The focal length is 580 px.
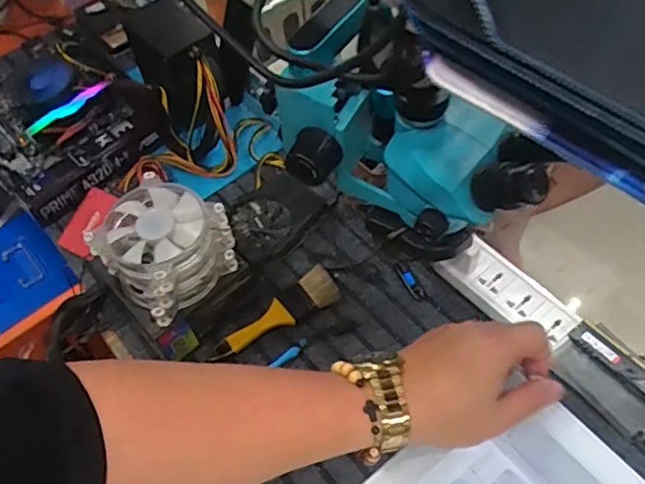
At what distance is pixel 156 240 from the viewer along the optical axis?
2.173 ft

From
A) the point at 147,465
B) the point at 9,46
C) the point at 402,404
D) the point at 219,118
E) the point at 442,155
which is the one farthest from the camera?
the point at 9,46

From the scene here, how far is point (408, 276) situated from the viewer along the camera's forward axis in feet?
2.603

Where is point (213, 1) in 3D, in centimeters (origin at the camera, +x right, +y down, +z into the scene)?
(-21.5, -47.7, 115.4)

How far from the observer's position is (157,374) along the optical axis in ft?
1.236

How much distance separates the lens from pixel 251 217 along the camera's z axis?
2.730 feet

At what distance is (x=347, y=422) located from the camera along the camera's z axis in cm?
40.2

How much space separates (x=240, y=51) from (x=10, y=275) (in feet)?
1.793

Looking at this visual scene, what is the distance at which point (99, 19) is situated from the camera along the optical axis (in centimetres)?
109.2

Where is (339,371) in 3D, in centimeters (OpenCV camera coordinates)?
(1.3, 9.6, 43.6)

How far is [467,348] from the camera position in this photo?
1.398 feet

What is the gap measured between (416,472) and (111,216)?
454 millimetres

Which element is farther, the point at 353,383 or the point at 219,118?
the point at 219,118

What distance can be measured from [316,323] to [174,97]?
0.466 m

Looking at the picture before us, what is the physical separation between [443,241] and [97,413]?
0.419 metres

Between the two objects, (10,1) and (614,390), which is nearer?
(614,390)

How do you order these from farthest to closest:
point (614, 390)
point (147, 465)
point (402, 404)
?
point (614, 390) > point (402, 404) > point (147, 465)

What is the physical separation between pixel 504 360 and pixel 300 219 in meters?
0.471

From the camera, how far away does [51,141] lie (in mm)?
869

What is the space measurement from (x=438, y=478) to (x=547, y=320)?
0.242m

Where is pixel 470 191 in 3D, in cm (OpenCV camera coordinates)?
(13.5, -4.6, 53.3)

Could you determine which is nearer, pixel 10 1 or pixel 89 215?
pixel 89 215

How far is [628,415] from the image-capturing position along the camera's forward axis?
0.638m
